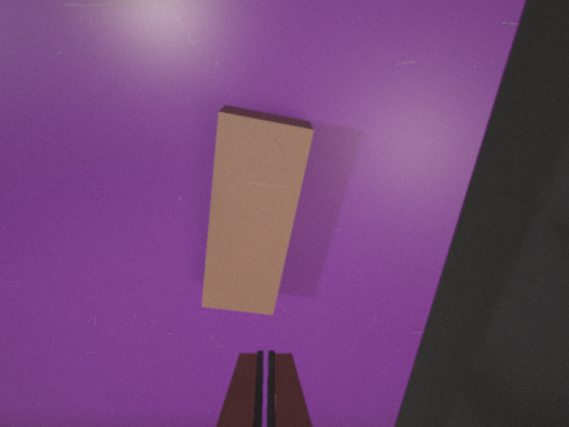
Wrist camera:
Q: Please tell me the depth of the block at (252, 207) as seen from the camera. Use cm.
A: About 13.4 cm.
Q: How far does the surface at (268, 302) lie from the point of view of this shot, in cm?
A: About 15.5 cm.
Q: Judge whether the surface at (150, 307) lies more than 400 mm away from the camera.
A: No.
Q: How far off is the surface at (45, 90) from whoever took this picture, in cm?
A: About 12.9 cm.
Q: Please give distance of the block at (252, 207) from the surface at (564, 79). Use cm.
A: About 26.5 cm.
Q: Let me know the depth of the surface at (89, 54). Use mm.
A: About 124 mm.
